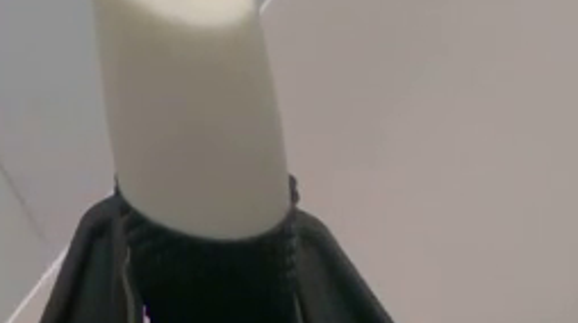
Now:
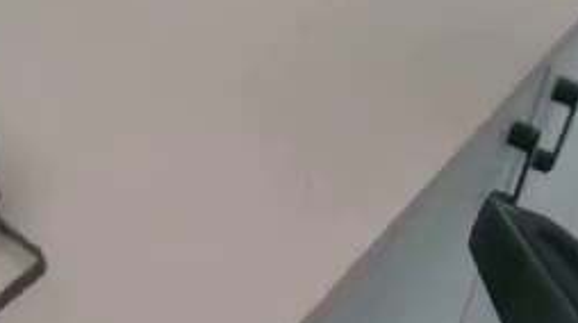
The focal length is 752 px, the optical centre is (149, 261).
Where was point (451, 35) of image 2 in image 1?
out of view
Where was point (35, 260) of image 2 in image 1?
out of view
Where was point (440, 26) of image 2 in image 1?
out of view
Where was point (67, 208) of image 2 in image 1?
out of view
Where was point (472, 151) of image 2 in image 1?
out of view
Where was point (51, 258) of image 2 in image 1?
out of view
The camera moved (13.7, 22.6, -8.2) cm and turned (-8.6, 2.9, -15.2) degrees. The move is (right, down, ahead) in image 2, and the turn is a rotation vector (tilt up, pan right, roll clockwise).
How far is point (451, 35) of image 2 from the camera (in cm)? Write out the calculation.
Match in image 1: out of view, so can't triangulate
Depth by eye: about 57.3 cm
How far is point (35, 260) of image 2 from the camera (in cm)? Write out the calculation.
Match in image 1: out of view, so can't triangulate
Depth by eye: about 45.8 cm
